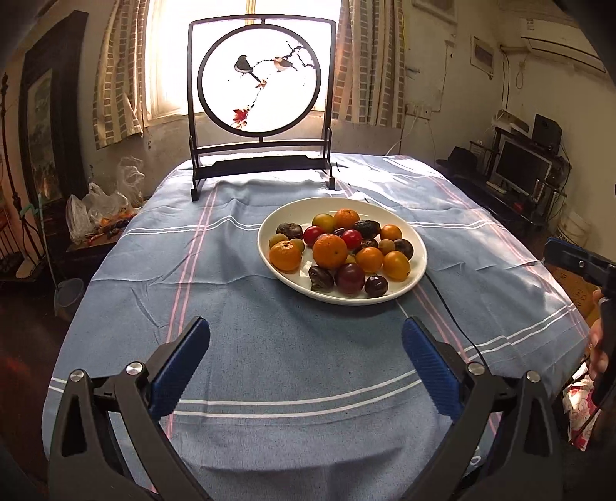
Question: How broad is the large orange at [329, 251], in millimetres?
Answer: Somewhere near 45 millimetres.

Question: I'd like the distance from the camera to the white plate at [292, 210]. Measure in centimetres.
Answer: Around 41.8 centimetres.

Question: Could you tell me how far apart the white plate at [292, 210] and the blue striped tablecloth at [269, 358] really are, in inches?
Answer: I'd say 10.5 inches.

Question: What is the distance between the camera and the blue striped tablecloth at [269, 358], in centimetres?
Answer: Estimated at 22.8 centimetres.

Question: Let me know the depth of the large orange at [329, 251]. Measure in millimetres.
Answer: Somewhere near 284 millimetres.

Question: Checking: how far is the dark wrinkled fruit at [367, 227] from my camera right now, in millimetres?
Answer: That's 359 millimetres.

